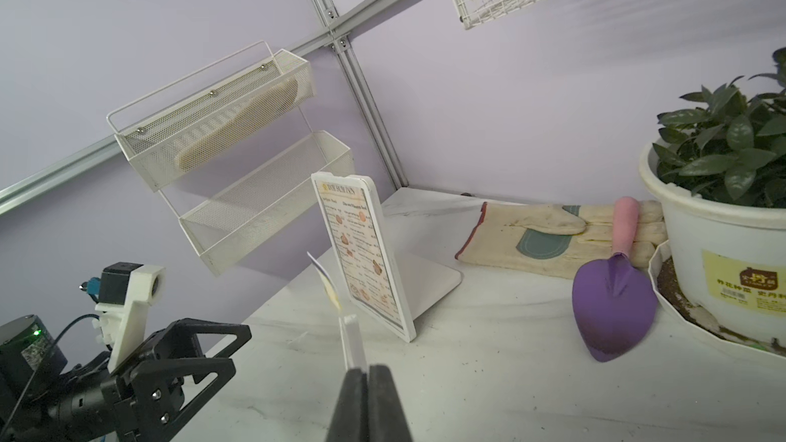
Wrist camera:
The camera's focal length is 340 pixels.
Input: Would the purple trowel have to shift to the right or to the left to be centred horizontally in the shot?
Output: left
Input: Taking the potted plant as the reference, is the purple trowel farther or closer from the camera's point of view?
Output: farther
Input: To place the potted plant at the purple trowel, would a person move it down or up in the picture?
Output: down
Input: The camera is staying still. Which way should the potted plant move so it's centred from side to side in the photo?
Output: left
